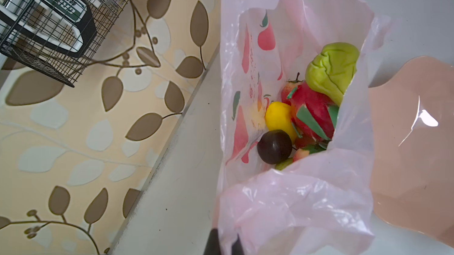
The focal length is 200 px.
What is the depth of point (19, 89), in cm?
38.4
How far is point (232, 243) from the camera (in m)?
0.083
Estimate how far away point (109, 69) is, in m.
0.482
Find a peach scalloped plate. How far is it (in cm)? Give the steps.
Location: (445, 110)
Endpoints: (443, 62), (443, 242)
Apparent span = 242 - 62 = 180 px
Physical span ~ 26.1 cm
Depth = focal length * physical span / apparent span = 200 * 26.1 / 180 = 29.0 cm
